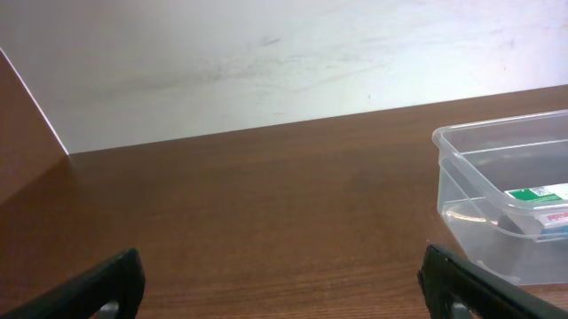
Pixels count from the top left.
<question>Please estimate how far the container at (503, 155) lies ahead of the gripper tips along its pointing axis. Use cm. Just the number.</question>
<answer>21</answer>
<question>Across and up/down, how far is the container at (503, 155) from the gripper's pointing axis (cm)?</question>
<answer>right 23; down 6</answer>
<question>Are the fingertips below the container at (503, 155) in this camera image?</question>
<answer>yes</answer>
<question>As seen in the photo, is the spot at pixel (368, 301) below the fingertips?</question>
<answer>yes</answer>
